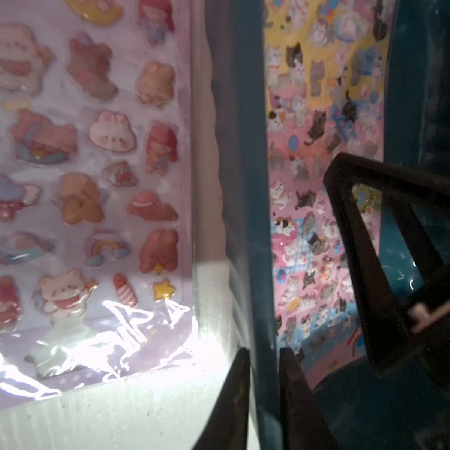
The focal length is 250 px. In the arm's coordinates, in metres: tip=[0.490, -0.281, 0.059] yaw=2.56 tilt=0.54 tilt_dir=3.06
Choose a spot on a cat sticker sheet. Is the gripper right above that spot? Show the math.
Cat sticker sheet: at (326, 38)
Spot straight below the gripper: (228, 311)
Error right in the picture: about 0.052 m
Error up in the picture: about 0.124 m
Picture right, in the arm's axes = (cos(yaw), sin(yaw)) = (cos(2.56), sin(2.56)) = (-0.836, 0.549)
Picture up, in the arm's axes = (-sin(yaw), cos(yaw)) = (-0.549, -0.836)
Move = error right * picture right + error up * picture up = 0.052 * (-0.836, 0.549) + 0.124 * (-0.549, -0.836) = (-0.112, -0.075) m
New position = tip + move = (0.490, -0.281) + (-0.112, -0.075) = (0.378, -0.356) m
Distance to move = sqrt((-0.112)^2 + (-0.075)^2) = 0.135 m
Lined up (within 0.02 m)? 0.135 >= 0.02, so no
